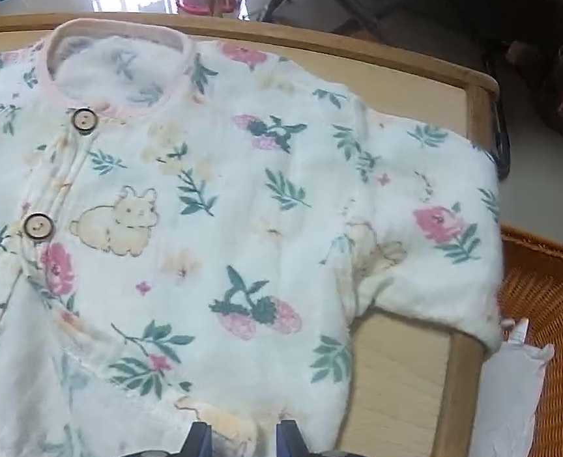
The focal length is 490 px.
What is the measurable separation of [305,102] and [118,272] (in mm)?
138

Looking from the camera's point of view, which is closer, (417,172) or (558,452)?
(417,172)

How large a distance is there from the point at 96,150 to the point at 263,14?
102.9cm

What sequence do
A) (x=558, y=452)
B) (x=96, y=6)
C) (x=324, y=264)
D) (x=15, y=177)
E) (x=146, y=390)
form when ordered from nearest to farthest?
1. (x=146, y=390)
2. (x=324, y=264)
3. (x=15, y=177)
4. (x=558, y=452)
5. (x=96, y=6)

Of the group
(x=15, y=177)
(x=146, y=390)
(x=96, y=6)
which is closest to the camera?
(x=146, y=390)

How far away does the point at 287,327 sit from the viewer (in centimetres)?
18.3

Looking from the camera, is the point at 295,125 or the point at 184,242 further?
the point at 295,125

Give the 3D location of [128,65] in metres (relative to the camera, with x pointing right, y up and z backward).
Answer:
(-0.095, 0.109, -0.292)

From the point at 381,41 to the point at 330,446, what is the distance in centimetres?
65.8

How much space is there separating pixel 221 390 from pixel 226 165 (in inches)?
4.54

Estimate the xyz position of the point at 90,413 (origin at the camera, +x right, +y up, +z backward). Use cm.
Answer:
(-7.4, -7.0, -16.8)

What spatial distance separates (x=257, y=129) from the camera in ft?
0.838

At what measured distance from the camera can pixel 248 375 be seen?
172 millimetres

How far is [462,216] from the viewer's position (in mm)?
228

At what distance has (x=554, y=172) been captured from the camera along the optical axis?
0.906 metres

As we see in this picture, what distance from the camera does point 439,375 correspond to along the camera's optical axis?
0.191 metres

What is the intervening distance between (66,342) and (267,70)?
18.5 cm

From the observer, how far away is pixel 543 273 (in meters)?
0.609

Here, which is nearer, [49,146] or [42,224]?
[42,224]

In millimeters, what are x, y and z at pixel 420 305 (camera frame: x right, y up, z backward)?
(59, -31, -199)

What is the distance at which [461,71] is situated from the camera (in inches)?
12.01

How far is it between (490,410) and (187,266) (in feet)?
1.872

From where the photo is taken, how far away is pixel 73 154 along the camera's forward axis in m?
0.250
